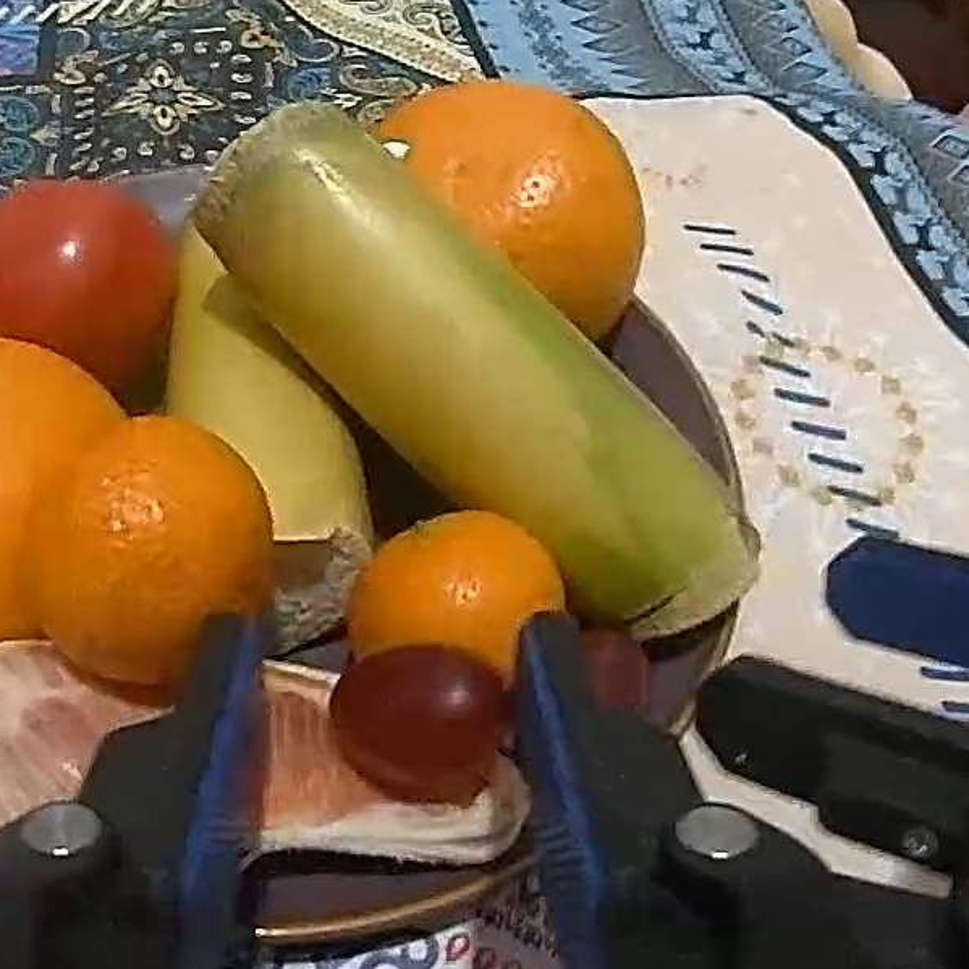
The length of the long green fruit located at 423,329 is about 4 inches.
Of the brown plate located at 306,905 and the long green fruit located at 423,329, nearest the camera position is the brown plate.
